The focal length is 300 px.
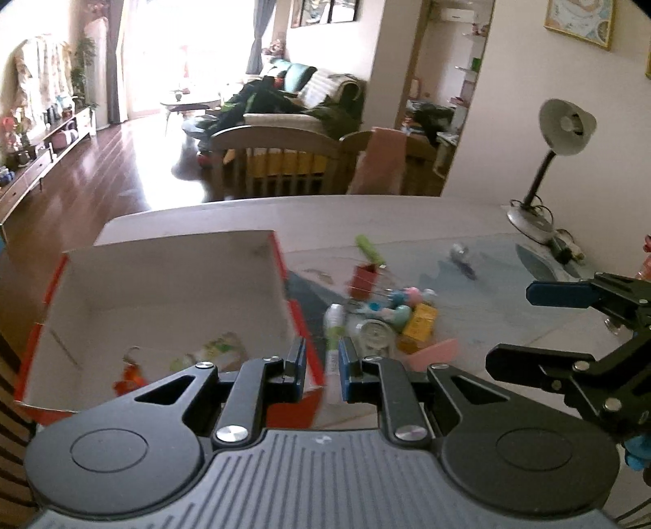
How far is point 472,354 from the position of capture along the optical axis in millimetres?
404

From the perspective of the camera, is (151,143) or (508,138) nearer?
(508,138)

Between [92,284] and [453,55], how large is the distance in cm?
520.6

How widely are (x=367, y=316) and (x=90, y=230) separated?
2103 mm

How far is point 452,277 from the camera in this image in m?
0.534

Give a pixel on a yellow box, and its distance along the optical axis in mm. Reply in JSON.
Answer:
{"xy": [419, 322], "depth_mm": 395}

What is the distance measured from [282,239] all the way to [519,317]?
1.524 ft

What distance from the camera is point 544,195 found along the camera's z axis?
0.915 metres

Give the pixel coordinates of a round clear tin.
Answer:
(376, 334)

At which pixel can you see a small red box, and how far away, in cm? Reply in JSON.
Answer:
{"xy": [364, 277], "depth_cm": 43.7}

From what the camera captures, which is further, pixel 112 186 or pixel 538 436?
pixel 112 186

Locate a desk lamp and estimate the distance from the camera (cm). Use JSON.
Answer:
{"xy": [562, 130], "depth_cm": 50.9}

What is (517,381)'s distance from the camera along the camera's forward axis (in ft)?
0.384

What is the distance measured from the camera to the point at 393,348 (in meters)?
0.381

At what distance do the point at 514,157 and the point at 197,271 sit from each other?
1.223 metres

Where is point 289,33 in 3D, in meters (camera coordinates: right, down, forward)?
(-0.475, -3.428, 3.409)

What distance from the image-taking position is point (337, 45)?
2.227 metres

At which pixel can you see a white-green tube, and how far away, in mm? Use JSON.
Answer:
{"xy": [335, 326], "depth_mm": 390}

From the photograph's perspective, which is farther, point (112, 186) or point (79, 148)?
point (79, 148)

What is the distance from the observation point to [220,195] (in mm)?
1076

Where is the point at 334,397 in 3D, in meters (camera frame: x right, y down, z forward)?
(0.013, 0.142, 0.325)

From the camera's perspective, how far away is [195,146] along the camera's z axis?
2814 mm

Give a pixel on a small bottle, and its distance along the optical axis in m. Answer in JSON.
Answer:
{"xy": [462, 256], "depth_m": 0.557}
